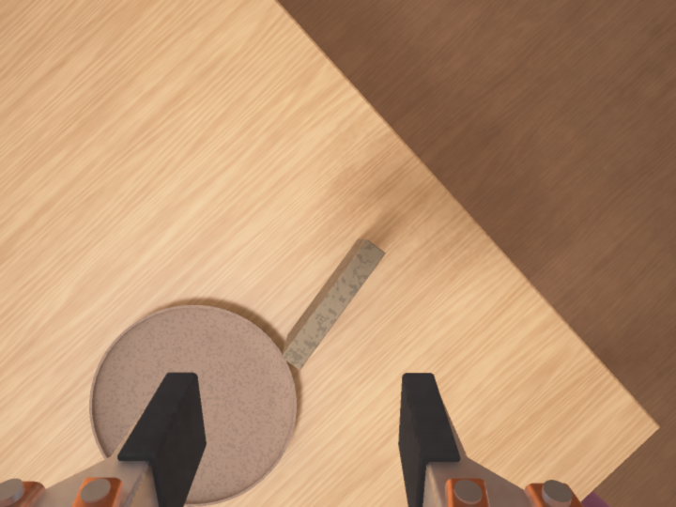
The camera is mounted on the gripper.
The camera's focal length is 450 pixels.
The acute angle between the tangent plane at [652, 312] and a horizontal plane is 0 degrees.
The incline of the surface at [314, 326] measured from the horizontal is 0 degrees.
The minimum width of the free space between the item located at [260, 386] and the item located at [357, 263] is 0.9 centimeters.
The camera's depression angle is 87 degrees.
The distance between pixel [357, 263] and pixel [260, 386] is 12.9 centimeters.
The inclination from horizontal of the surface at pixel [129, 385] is 0 degrees.
